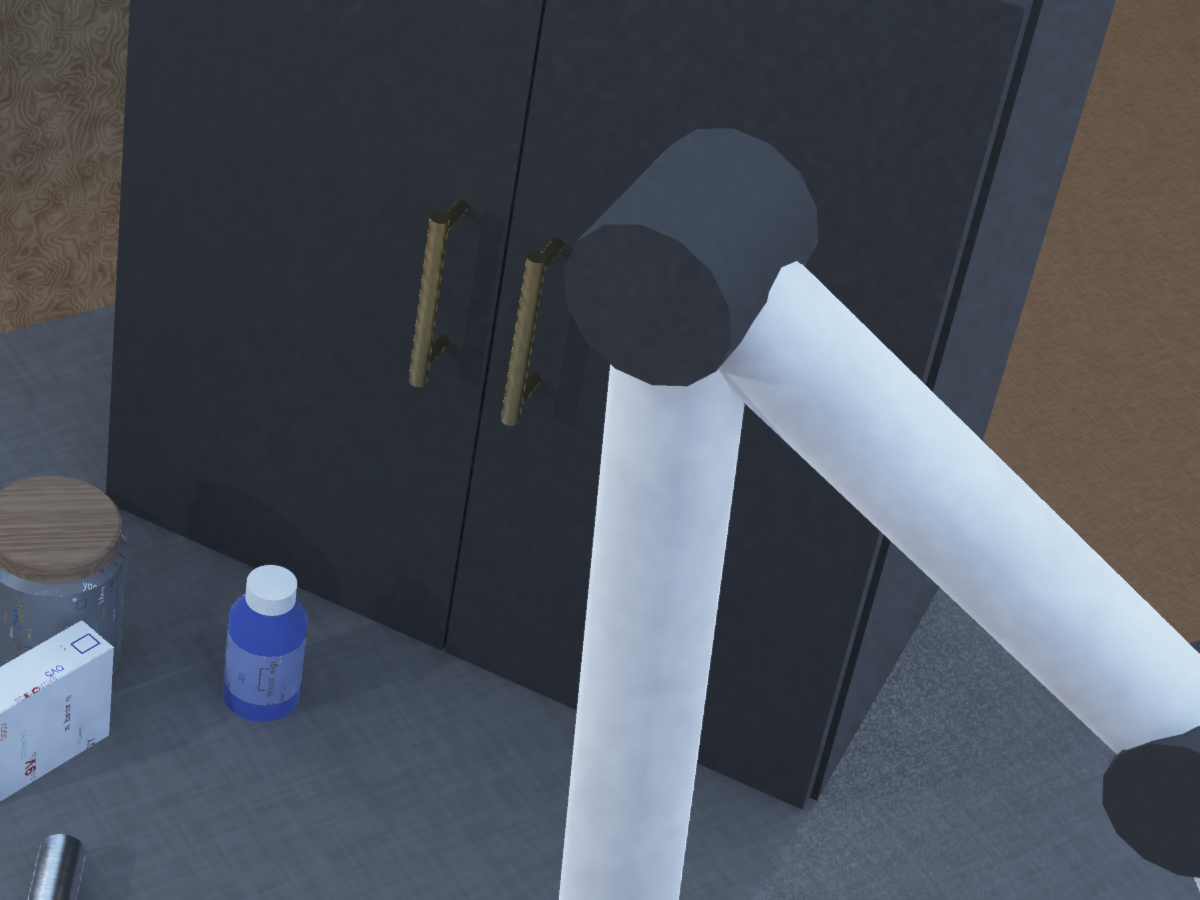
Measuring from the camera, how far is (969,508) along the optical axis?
45.20 inches

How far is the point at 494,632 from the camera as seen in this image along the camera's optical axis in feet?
6.263

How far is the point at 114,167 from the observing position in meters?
2.217

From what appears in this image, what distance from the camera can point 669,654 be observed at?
120.9 cm

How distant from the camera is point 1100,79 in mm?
3930

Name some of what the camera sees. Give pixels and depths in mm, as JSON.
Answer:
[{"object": "jar", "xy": [59, 563], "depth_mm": 1786}]

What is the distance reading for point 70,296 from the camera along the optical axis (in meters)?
2.275

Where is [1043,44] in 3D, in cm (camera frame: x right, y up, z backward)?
(22.6, 20.6, -155.9)

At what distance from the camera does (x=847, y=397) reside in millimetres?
1122

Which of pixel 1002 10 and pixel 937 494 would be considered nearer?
pixel 937 494

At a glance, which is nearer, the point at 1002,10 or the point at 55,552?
the point at 1002,10

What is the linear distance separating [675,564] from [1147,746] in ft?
0.657

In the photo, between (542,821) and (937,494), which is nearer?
(937,494)

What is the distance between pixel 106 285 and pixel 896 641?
0.695m

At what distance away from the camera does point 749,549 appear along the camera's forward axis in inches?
69.96

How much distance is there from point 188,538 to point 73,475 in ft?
0.314

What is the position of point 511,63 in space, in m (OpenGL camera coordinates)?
(-0.048, 0.208, -1.649)

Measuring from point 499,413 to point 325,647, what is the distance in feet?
0.743
